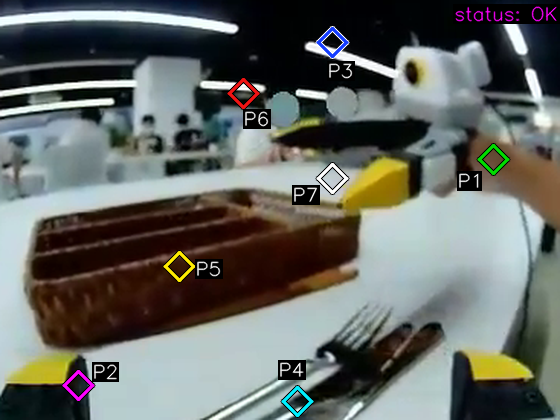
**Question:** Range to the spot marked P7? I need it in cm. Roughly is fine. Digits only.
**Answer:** 107

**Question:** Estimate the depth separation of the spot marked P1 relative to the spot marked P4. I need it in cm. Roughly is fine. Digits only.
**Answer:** 8

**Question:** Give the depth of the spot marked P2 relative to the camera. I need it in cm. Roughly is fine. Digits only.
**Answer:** 8

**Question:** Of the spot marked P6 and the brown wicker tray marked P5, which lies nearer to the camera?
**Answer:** brown wicker tray marked P5

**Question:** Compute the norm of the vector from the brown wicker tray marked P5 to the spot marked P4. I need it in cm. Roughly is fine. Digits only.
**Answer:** 13

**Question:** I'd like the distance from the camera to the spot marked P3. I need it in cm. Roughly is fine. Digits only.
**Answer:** 394

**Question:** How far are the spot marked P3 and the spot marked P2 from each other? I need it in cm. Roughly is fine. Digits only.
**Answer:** 457

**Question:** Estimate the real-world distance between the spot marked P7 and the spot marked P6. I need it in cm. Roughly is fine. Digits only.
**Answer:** 349

